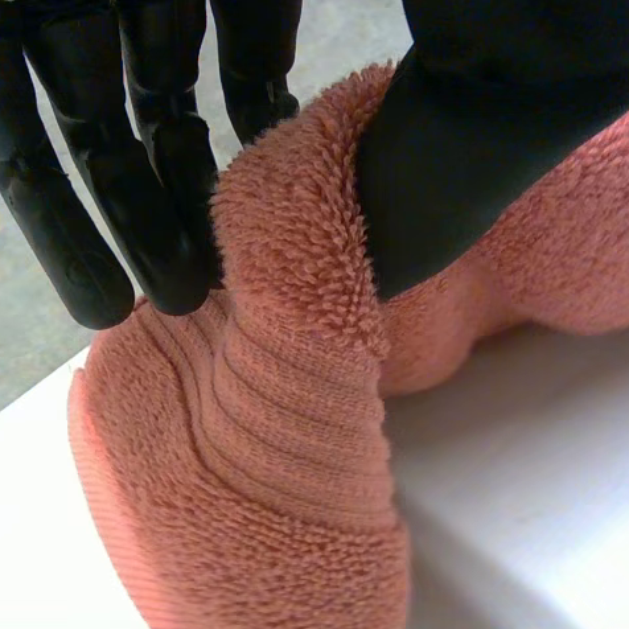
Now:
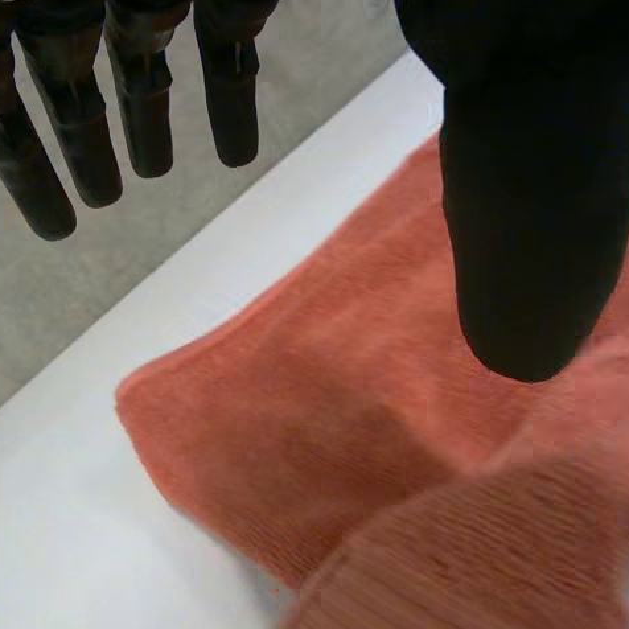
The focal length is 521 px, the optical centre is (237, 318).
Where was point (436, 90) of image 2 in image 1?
hidden
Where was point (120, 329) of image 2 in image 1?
[68, 384]
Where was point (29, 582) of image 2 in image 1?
out of view
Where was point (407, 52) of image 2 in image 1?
hidden
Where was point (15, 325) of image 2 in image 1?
out of view
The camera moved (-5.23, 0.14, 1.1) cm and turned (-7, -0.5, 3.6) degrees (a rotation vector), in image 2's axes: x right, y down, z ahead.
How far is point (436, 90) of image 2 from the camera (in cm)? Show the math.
Match in image 1: hidden, so can't triangulate
Depth by eye ≈ 52.9 cm
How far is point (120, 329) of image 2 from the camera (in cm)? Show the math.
Match in image 1: (68, 384)
Lens distortion: small
Without the rotation = (68, 384) rotated by (7, 0.5, -3.6) degrees = (77, 330)
Disparity in x = 77 - 120 = -43 px
Pixels from centre = 77 - 237 = -160 px
Depth = (focal length × move right - pixels from centre × move ahead) / disparity = (521 × (-5.23) - (-160) × 1.1) / (-43) = (-2724.83 - (-176)) / (-43) = -2548.83 / (-43) = 59.3 cm
